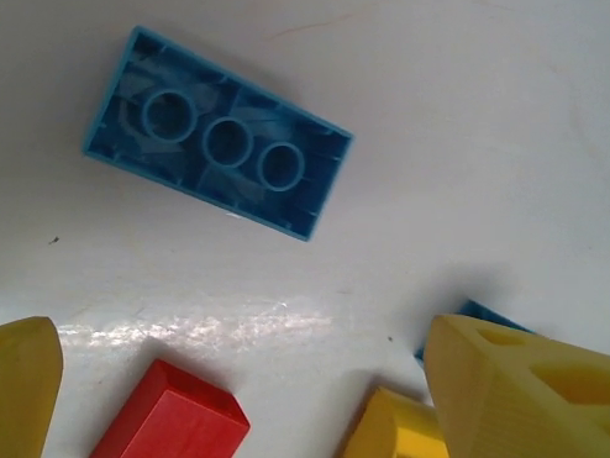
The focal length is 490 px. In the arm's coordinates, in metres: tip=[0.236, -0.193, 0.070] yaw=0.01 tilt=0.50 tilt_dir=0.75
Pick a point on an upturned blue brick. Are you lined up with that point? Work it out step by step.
Upturned blue brick: pixel (215, 148)
Where the gripper would land: (174, 259)
Error right in the image ≈ 0.007 m
Error up in the image ≈ 0.034 m
Image right, in the arm's axes = (cos(yaw), sin(yaw)) = (cos(0.01), sin(0.01)) = (1.000, 0.010)
Image up, in the arm's axes = (-sin(yaw), cos(yaw)) = (-0.010, 1.000)
Move = error right * image right + error up * image up = 0.007 * (1.000, 0.010) + 0.034 * (-0.010, 1.000) = (0.007, 0.034) m
New position = tip + move = (0.236, -0.193) + (0.007, 0.034) = (0.243, -0.159) m
Distance to move = sqrt(0.007^2 + 0.034^2) = 0.035 m
Lined up (within 0.02 m)? 0.035 >= 0.02, so no
